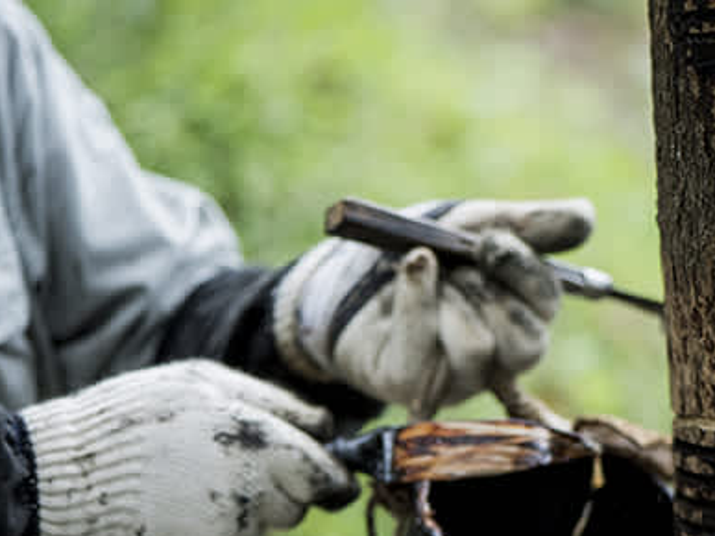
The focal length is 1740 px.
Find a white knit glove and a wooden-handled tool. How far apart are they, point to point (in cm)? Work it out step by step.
White knit glove: at (176, 472), depth ≈ 92.3 cm
Wooden-handled tool: at (457, 246), depth ≈ 98.2 cm
Offset across the image ≈ 19.2 cm
Depth offset = 98.2 - 92.3 = 5.9 cm
Straight-line distance = sqrt(offset across the image^2 + depth offset^2) = sqrt(19.2^2 + 5.9^2) = 20.1 cm
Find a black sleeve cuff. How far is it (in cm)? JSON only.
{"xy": [250, 339], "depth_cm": 110.7}
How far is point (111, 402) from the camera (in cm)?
92.7
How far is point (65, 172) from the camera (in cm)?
110.8
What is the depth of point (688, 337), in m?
0.820
